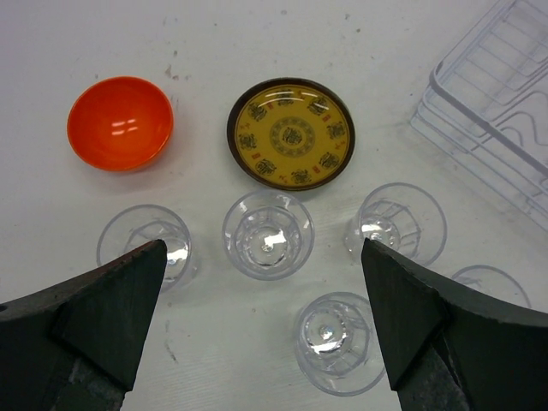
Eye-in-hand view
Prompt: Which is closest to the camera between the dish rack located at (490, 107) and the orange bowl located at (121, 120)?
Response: The orange bowl.

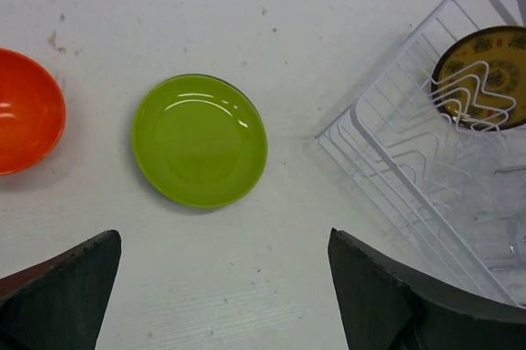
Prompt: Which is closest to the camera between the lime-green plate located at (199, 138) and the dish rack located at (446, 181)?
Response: The lime-green plate.

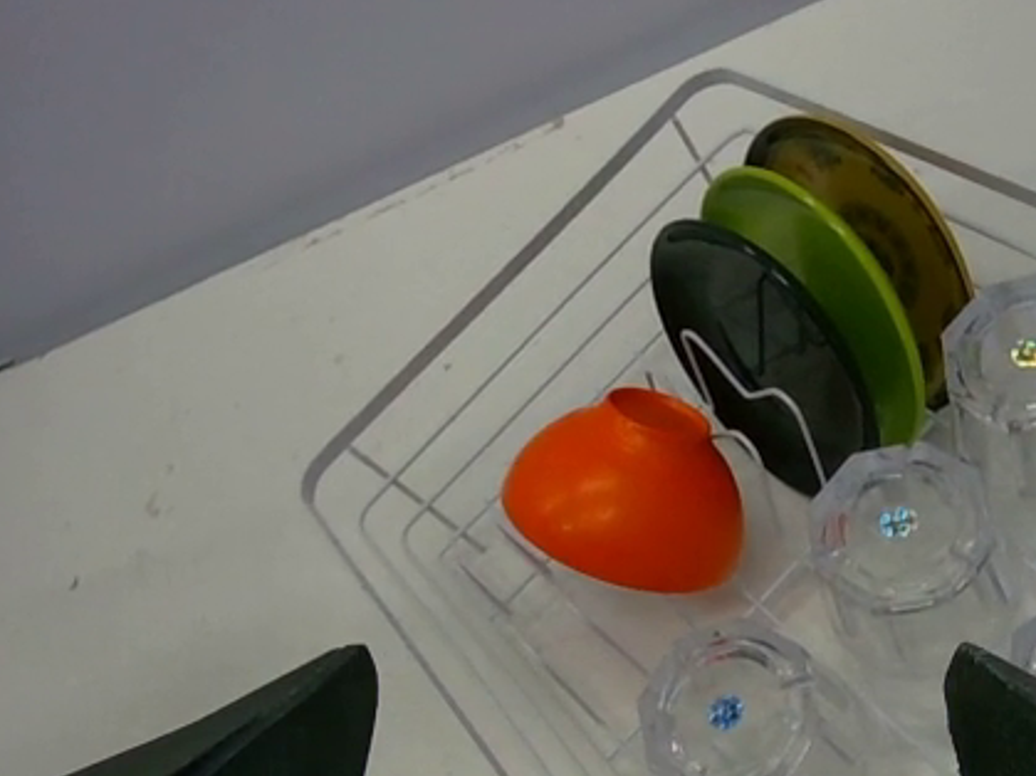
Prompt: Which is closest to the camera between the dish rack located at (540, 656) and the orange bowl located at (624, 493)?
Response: The orange bowl.

